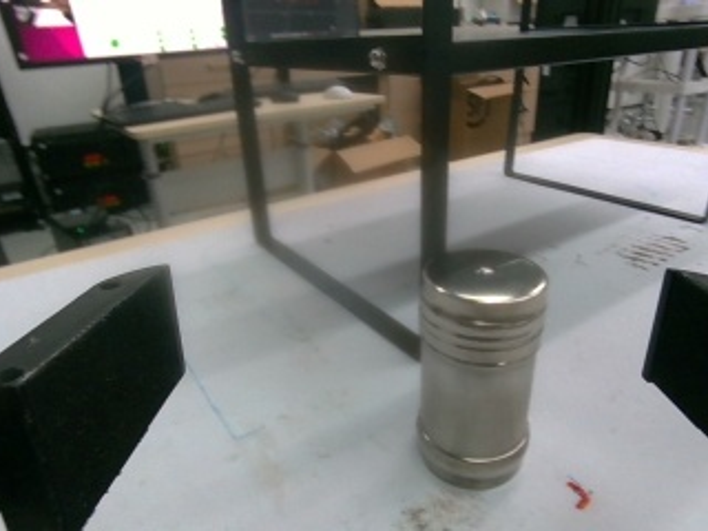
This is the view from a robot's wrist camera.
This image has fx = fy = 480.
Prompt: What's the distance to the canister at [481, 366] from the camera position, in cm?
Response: 15 cm.

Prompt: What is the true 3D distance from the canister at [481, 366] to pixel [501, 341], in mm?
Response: 11 mm.

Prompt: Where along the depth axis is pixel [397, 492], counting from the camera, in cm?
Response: 18 cm.

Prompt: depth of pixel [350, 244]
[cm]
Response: 39 cm.

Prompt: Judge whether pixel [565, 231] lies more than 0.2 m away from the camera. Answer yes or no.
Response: Yes.

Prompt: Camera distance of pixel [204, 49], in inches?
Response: 61 in.

